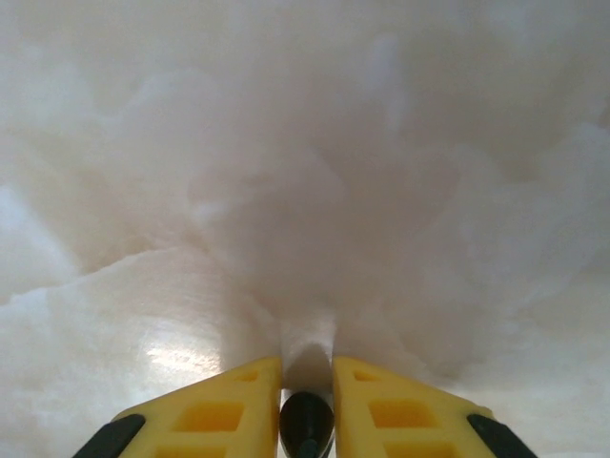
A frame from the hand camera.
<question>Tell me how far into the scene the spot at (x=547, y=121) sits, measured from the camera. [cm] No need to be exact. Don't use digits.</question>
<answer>seven centimetres</answer>
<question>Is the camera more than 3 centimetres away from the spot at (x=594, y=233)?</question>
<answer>yes</answer>
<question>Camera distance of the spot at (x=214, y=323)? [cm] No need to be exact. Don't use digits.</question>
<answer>nine centimetres</answer>
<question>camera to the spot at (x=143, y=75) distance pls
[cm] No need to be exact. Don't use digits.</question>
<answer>seven centimetres</answer>
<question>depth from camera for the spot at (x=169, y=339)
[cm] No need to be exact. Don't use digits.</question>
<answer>nine centimetres</answer>
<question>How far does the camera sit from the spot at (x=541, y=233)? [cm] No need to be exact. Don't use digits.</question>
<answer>eight centimetres</answer>
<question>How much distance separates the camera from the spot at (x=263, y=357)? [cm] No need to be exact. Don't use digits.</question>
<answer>nine centimetres</answer>
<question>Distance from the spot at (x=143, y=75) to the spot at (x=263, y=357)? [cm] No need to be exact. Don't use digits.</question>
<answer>seven centimetres</answer>
